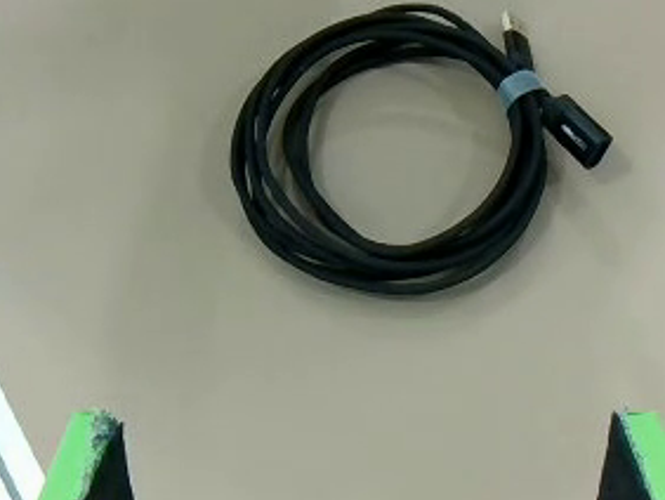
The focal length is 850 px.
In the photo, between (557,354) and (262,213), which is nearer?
(557,354)

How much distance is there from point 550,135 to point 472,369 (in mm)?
111

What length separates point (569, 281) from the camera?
13.59 inches

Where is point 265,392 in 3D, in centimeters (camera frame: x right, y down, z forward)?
(-2.8, 5.9, 34.7)

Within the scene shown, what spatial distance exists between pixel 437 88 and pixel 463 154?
0.120 feet

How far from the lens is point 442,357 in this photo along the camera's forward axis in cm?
34.1

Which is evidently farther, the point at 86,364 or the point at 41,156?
the point at 41,156

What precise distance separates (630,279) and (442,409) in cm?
9.6

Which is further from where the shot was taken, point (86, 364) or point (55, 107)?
point (55, 107)

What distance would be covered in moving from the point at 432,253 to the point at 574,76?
11.5 centimetres

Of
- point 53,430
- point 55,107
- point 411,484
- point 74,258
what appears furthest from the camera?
point 55,107

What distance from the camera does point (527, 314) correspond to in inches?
13.50

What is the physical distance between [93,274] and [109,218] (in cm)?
2.8

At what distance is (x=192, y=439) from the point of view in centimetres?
34.4

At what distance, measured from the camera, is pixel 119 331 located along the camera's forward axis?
0.366m

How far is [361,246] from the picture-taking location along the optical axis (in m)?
0.351

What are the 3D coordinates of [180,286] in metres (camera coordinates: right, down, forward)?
(-0.067, 0.016, 0.370)

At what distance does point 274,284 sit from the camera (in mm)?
364

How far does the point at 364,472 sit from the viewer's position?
12.96 inches

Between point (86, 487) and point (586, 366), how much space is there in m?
0.259

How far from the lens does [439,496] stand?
0.321 m

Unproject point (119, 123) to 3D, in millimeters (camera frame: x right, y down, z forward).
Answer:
(-105, -62, 407)

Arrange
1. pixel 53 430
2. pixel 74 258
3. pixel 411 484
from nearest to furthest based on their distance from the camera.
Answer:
pixel 411 484, pixel 53 430, pixel 74 258
